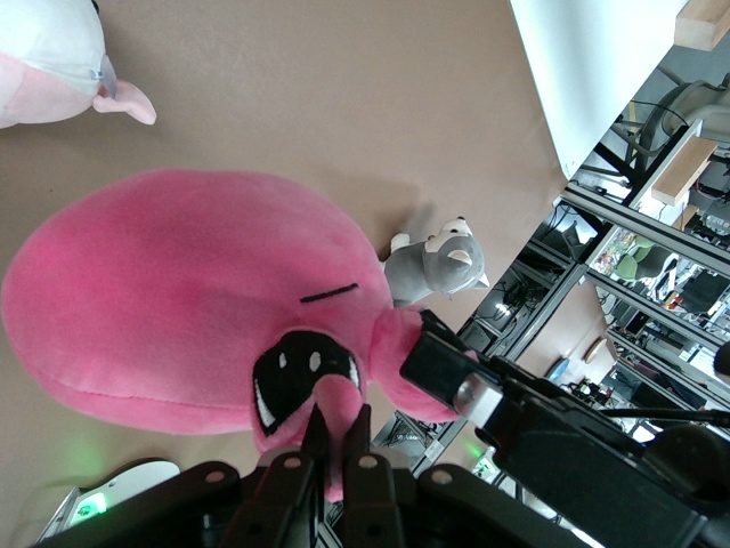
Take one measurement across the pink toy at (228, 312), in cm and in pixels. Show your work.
Actual size ~ 12.3 cm
Opposite edges: (226, 431), (232, 173)
Size in the image = sqrt((232 - 226)**2 + (431 - 173)**2) = 258 px
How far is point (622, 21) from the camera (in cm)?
93.1
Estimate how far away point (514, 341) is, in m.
1.803
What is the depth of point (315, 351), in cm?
17.4
